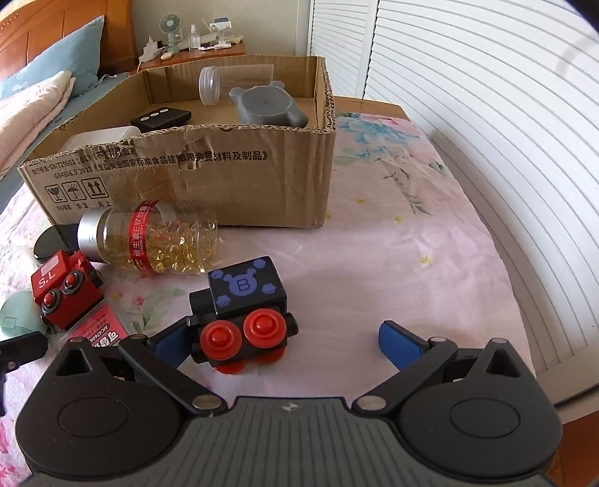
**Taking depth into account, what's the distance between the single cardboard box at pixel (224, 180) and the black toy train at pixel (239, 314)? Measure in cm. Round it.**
8 centimeters

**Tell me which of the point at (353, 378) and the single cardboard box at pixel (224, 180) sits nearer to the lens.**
The point at (353, 378)

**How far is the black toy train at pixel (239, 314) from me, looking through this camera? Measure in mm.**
125 millimeters

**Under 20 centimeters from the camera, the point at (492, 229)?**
Nope

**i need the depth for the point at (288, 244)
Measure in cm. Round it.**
19 centimeters

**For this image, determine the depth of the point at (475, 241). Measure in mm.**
187 millimeters

